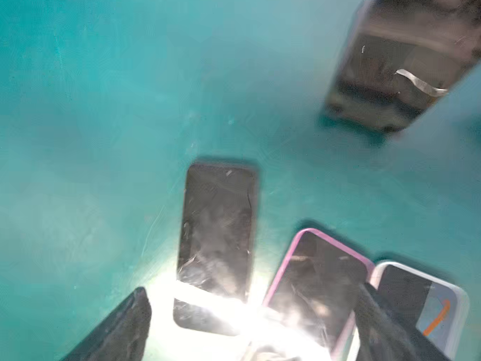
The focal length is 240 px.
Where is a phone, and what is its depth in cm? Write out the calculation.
Position in the image: (221, 187)
Edge pixels: (179, 245), (250, 251)
Size in the image = sqrt((250 - 179)^2 + (251 - 245)^2) = 71 px
True size: about 7.1 cm
Distance from the camera = focal length * true size / size in the image = 240 * 7.1 / 71 = 24.0 cm
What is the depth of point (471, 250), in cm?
20.8
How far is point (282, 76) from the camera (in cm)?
23.9
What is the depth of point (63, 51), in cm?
26.6
